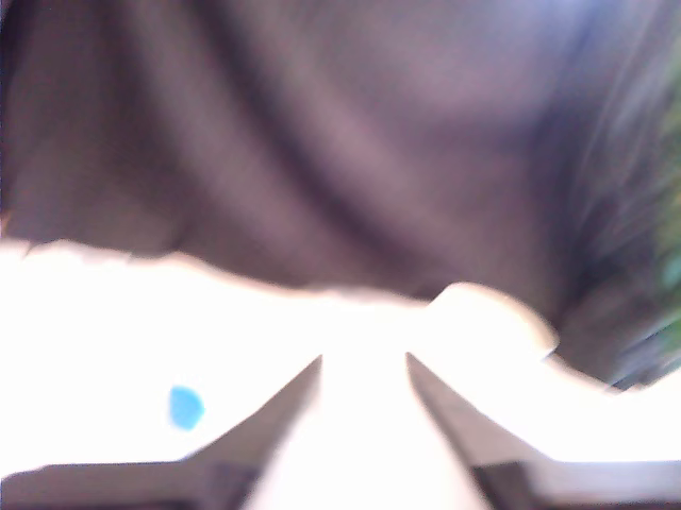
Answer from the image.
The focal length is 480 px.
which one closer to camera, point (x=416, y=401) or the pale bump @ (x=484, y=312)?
point (x=416, y=401)
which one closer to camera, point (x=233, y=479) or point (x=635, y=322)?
point (x=233, y=479)
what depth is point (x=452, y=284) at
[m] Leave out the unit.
0.457
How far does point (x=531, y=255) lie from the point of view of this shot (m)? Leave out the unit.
0.443
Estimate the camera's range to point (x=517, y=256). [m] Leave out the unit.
0.444
